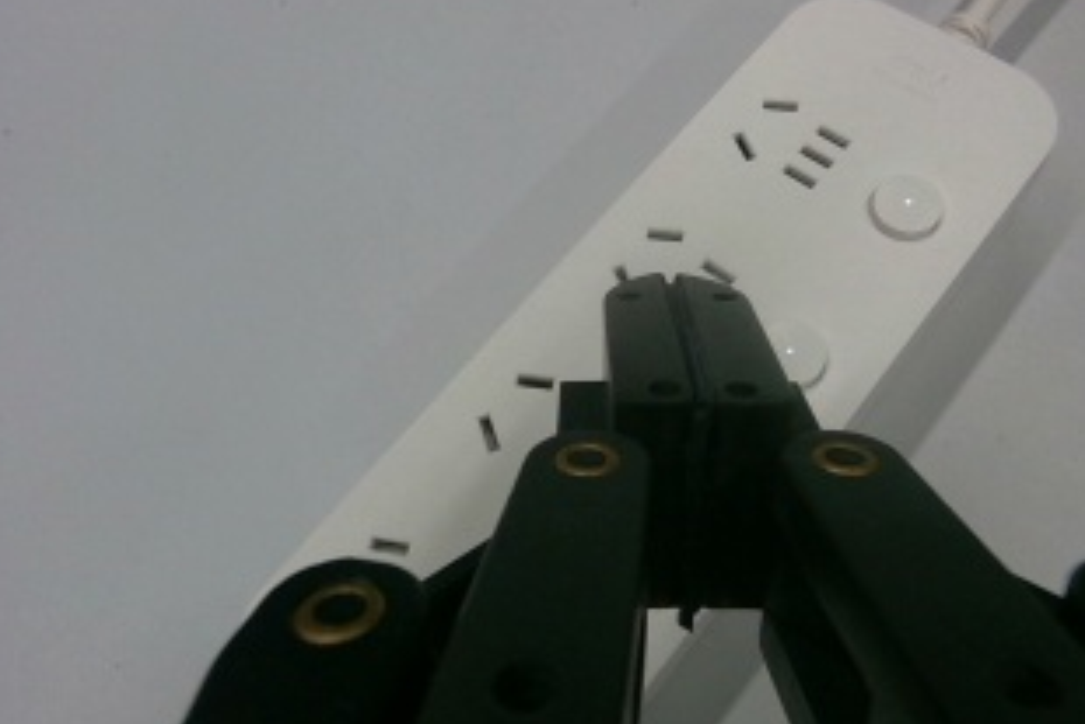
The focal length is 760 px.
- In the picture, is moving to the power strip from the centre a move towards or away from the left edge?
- away from
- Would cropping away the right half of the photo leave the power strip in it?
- no
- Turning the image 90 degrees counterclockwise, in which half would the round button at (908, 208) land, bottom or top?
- top
